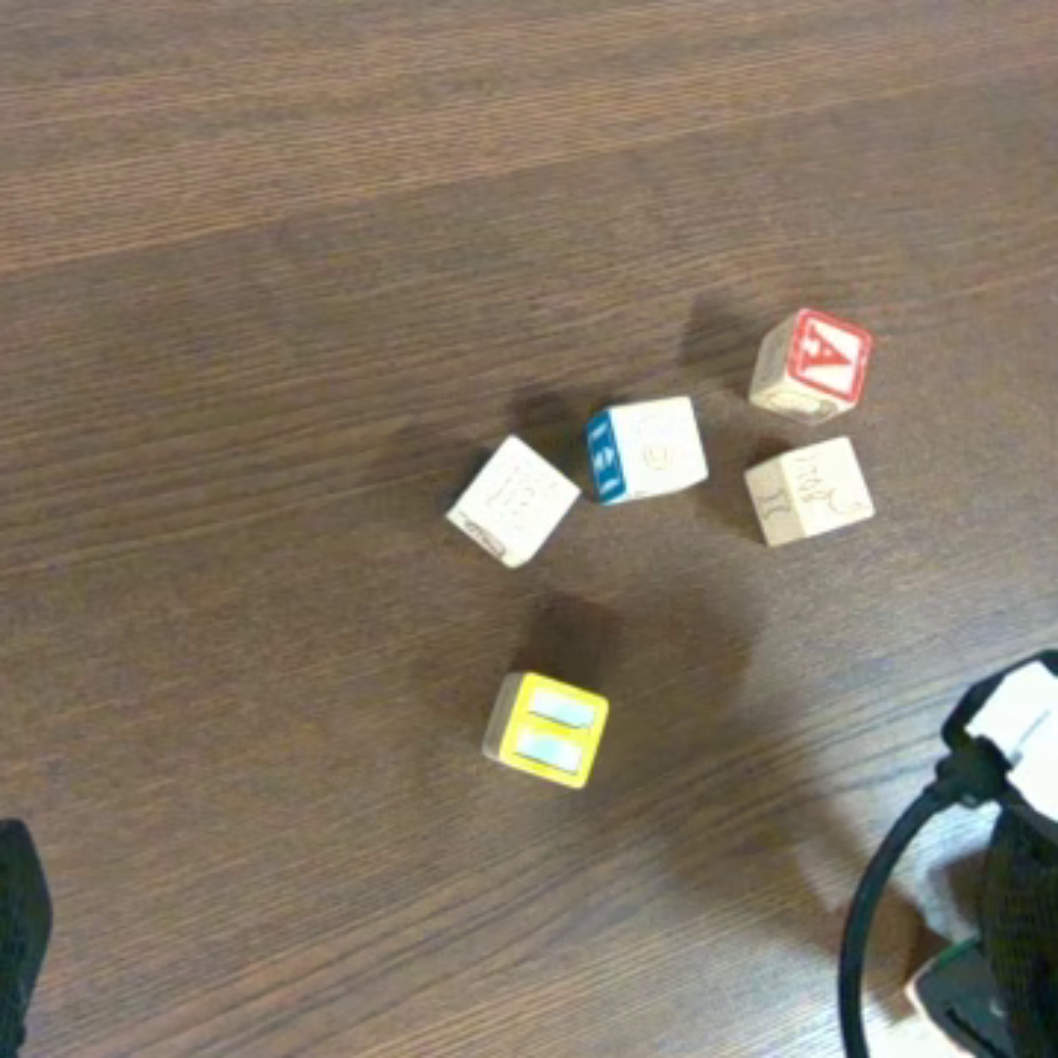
Query: A tray lid slides in from the camera's right side. Which is hidden first: the red-and-white cube at (x=815, y=351) or the yellow-faced cube at (x=548, y=721)?
Result: The red-and-white cube.
Query: If your eyes travel down the frame, which of the red-and-white cube at (x=815, y=351) or the pale block at (x=506, y=512) is the final one they meet?
Result: The pale block.
Query: If you widened the canvas to add room next to the red-and-white cube at (x=815, y=351) on the side away from the yellow-faced cube at (x=548, y=721), which edge would you extend, left or right?
Result: Right.
